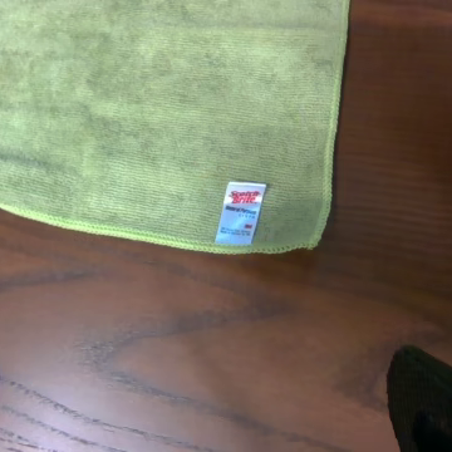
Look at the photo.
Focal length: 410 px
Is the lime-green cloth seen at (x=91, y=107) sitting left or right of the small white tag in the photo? Left
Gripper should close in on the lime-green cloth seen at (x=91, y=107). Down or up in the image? Up
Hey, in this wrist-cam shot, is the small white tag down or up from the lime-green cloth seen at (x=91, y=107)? Down
